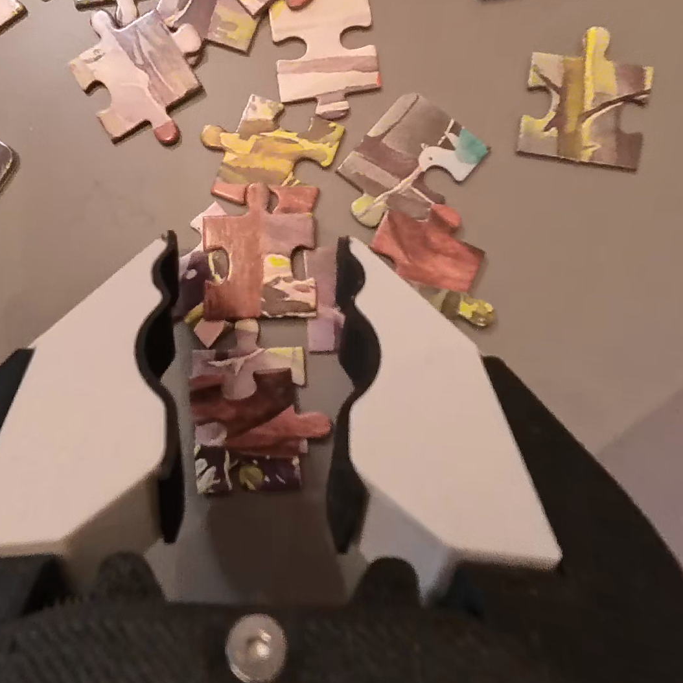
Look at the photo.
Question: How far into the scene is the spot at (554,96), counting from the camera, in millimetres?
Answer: ~160 millimeters

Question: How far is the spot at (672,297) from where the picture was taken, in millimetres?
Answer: ~165 millimeters

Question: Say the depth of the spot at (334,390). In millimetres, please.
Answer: ~160 millimeters

